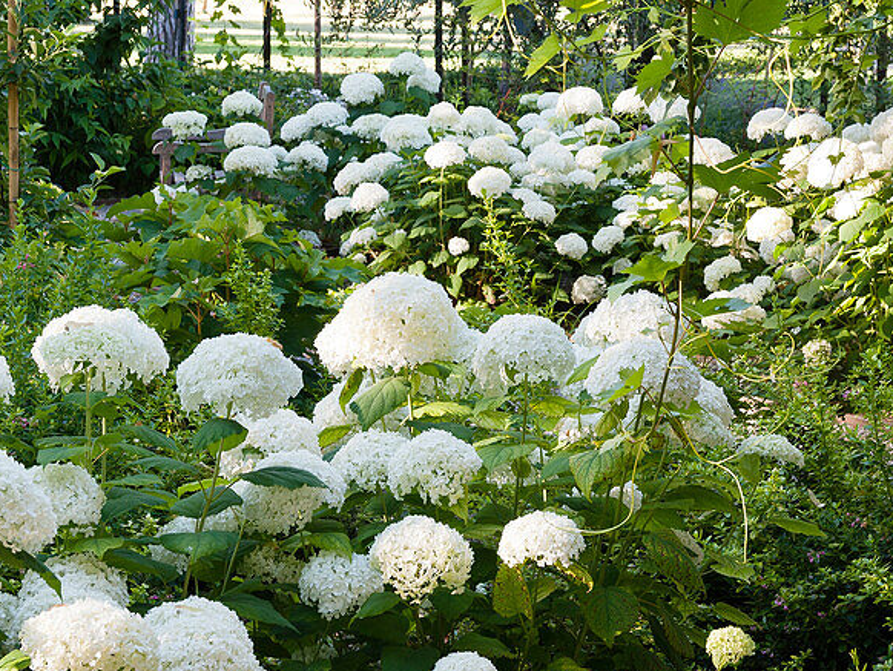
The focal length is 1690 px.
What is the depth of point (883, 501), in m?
3.659
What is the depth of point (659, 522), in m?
2.596
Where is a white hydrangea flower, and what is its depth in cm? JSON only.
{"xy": [392, 326], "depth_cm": 278.9}
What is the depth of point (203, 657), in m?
2.153
